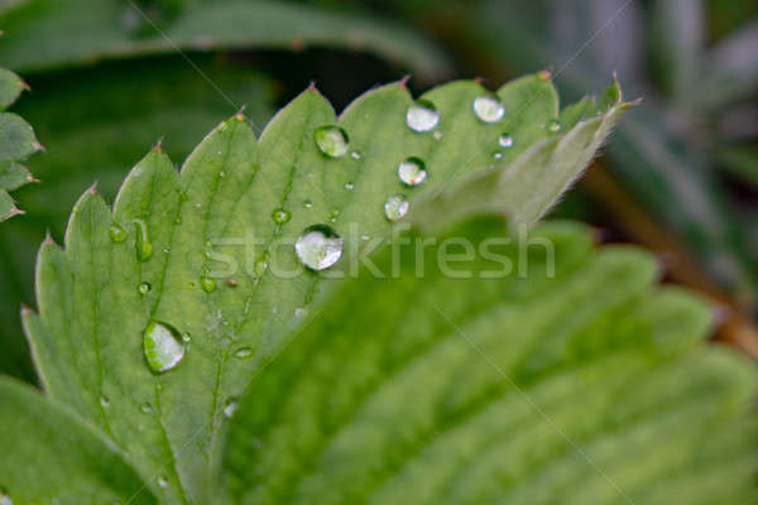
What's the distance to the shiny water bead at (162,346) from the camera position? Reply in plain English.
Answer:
It's roughly 85 mm from the lens.
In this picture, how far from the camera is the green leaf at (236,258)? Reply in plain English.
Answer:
Somewhere near 86 mm.
